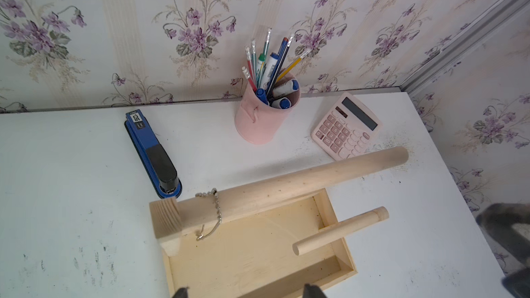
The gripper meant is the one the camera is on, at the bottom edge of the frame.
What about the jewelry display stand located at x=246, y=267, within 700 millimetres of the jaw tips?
yes
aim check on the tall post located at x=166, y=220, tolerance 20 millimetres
no
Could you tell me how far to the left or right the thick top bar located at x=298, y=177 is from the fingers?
3.9 centimetres to the right
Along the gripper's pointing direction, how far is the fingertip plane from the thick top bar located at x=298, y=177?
9.5 centimetres
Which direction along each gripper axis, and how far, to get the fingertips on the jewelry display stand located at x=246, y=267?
0.6 centimetres to the left; 22.0 centimetres down; 20.6 centimetres forward
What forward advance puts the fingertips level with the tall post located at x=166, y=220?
4.6 centimetres
